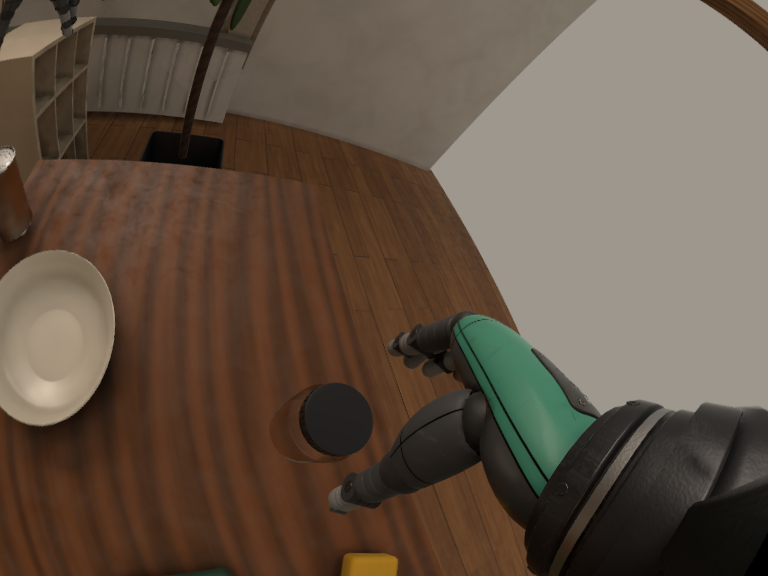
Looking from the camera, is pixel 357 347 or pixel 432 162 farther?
pixel 432 162

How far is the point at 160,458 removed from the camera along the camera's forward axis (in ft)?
0.758

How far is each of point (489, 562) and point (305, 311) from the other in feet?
5.897

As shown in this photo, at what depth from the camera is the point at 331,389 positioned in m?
0.281

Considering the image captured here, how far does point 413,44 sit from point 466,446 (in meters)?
2.625

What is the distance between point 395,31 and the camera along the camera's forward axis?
1.635 metres

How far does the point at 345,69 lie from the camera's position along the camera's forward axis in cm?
184.7

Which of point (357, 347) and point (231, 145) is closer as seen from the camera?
point (357, 347)

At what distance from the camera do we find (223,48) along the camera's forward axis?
1171 millimetres

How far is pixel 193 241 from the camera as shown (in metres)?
0.402

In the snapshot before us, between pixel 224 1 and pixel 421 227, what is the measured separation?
212.2 centimetres

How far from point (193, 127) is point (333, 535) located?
2290 millimetres

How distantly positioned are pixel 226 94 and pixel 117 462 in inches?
82.73

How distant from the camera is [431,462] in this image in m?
0.089

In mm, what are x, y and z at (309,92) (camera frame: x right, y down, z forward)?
(-597, -1567, 1938)

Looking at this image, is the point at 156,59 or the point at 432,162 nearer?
the point at 156,59

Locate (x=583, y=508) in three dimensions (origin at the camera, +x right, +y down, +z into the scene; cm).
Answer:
(4.1, 4.5, 3.8)

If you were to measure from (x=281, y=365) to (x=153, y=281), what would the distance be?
229mm

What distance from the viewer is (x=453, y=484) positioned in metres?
1.280

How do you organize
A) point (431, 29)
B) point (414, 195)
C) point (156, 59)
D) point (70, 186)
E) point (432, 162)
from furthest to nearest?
point (432, 162)
point (414, 195)
point (431, 29)
point (156, 59)
point (70, 186)

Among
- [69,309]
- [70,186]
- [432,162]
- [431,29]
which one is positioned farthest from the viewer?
[432,162]

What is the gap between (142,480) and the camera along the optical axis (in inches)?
7.95

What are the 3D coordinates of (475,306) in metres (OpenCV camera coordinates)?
(0.729, 0.147, 2.256)
